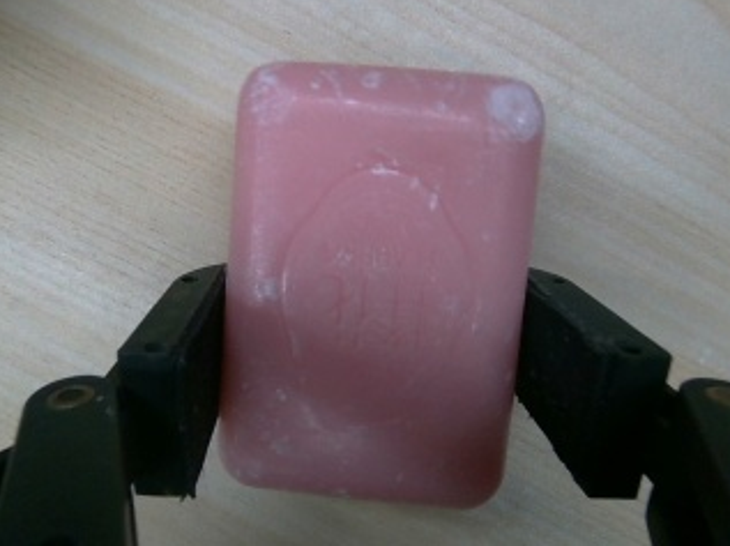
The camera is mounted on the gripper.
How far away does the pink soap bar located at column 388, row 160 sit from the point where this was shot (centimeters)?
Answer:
Roughly 7.6 centimeters.
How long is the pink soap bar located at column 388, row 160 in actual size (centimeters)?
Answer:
Roughly 6.9 centimeters.
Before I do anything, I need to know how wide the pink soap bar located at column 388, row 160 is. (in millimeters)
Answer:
Roughly 48 millimeters.
